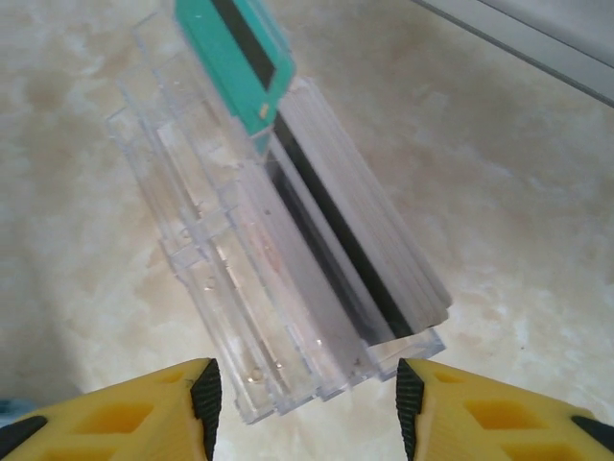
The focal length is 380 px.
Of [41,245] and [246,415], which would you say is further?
[41,245]

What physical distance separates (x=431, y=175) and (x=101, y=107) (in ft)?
0.775

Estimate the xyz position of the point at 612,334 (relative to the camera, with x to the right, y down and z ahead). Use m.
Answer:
(0.165, 0.054, 0.201)

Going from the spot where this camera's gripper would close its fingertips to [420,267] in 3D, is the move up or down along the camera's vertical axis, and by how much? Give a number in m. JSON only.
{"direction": "up", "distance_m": 0.026}

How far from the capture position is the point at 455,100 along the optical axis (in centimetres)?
23.7

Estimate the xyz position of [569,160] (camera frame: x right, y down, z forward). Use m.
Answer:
(0.155, -0.044, 0.221)

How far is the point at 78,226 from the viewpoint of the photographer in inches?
10.10

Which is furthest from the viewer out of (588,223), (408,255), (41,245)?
(41,245)

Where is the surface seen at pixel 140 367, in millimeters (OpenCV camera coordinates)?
(-103, 82, 233)

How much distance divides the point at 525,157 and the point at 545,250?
56 mm

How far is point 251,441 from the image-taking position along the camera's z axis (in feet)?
0.708

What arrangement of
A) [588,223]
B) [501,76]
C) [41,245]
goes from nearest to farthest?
[588,223], [501,76], [41,245]

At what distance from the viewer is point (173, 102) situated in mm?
265

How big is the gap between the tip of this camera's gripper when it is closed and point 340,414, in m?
0.138

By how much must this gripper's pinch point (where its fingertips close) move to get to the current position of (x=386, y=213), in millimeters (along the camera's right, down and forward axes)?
(24, -42, 24)

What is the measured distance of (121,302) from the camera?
0.794 feet

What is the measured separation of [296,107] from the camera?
4.97 inches

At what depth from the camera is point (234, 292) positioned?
0.766 feet

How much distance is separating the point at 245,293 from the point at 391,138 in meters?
0.133

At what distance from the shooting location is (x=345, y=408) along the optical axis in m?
0.213

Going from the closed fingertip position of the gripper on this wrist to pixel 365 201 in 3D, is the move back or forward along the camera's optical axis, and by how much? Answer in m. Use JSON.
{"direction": "forward", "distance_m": 0.025}

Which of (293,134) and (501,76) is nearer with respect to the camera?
(293,134)

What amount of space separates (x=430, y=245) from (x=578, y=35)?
16.1 centimetres

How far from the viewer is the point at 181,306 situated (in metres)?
0.236

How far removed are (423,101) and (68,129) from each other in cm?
25.0

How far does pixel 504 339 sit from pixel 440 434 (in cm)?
16.8
